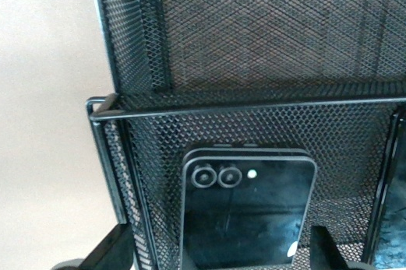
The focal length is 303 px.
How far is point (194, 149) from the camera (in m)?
0.15
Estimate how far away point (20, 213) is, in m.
0.33
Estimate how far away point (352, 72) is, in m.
0.29
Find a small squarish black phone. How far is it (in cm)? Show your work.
Position in the image: (247, 208)
Endpoints: (180, 210), (305, 210)
Size in the image = 305 − 180 = 125 px
True size ≈ 7.1 cm
Distance from the camera = focal length × true size ÷ size in the image = 303 × 7.1 ÷ 125 = 17.2 cm
